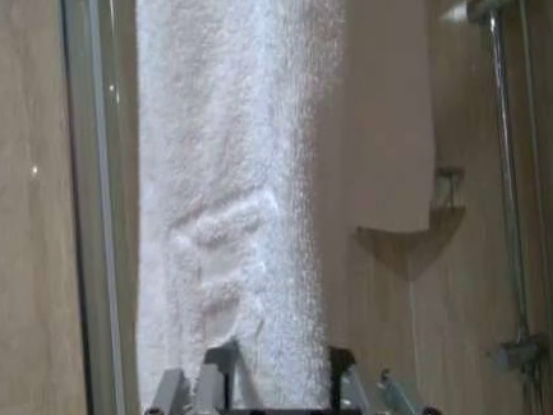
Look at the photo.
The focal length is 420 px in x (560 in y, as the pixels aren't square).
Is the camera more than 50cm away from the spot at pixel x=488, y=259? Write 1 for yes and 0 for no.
1

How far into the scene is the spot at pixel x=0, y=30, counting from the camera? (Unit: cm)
Maybe 82.8cm.

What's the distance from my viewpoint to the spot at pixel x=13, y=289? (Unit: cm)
Its depth is about 80.5cm.

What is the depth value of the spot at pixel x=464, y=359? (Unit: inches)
38.7in.

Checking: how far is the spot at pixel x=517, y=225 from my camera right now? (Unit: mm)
Somewhere near 816mm.

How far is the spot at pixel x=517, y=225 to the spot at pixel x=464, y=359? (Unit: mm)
I'd say 294mm.

